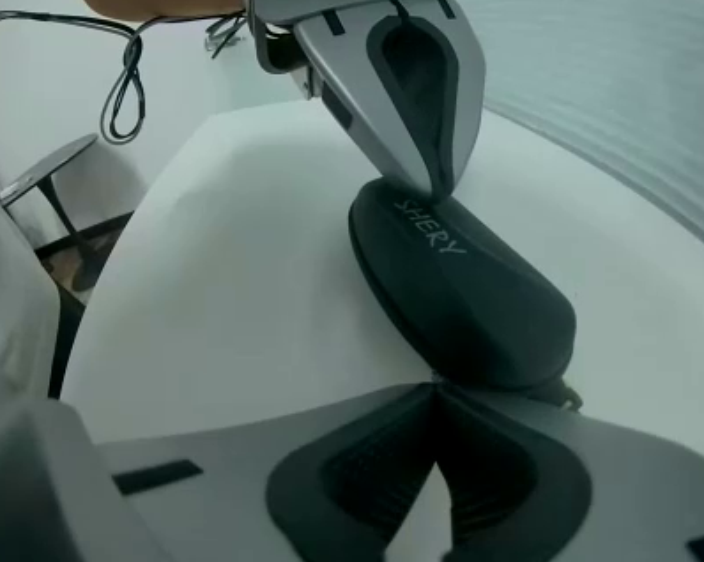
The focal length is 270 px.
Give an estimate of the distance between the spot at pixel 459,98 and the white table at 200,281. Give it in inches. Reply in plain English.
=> The spot at pixel 459,98 and the white table at 200,281 sit about 7.4in from each other.
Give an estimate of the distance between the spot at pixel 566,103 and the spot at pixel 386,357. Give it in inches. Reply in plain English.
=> The spot at pixel 566,103 and the spot at pixel 386,357 sit about 18.4in from each other.
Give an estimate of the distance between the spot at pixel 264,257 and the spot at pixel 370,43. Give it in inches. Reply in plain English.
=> The spot at pixel 264,257 and the spot at pixel 370,43 sit about 5.6in from each other.
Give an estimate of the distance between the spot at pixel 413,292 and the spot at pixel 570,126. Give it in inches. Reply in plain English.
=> The spot at pixel 413,292 and the spot at pixel 570,126 sit about 16.8in from each other.
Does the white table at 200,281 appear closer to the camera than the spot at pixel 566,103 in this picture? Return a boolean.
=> True
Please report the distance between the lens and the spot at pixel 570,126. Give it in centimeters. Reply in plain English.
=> The spot at pixel 570,126 is at a depth of 28.4cm.
